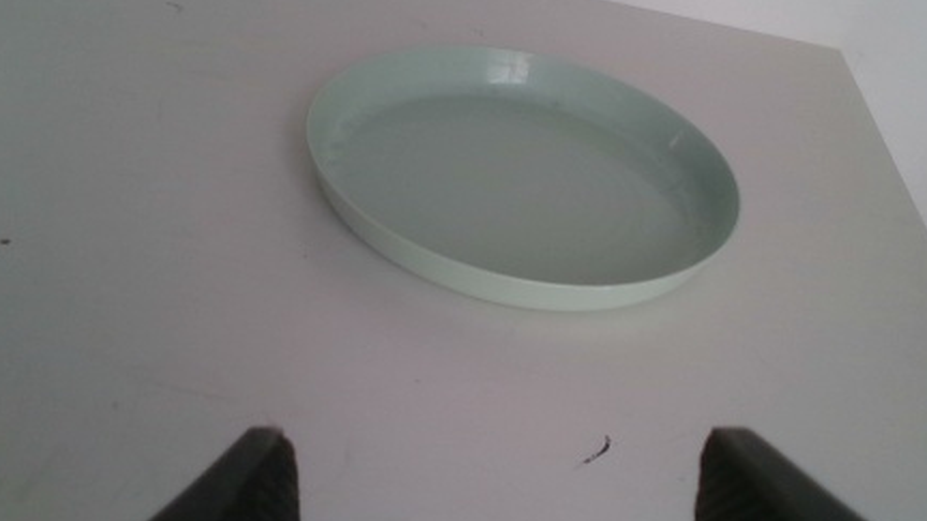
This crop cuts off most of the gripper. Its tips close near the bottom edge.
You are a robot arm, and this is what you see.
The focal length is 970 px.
Along the approach direction, how far must the gripper still advance to reach the mint green bowl near (x=518, y=170)?
A. 16.1 cm
B. 31.5 cm
C. 119.7 cm
D. 61.4 cm
B
State whether the mint green bowl near (x=518, y=170) appears left or right of the gripper.
A. right
B. left
A
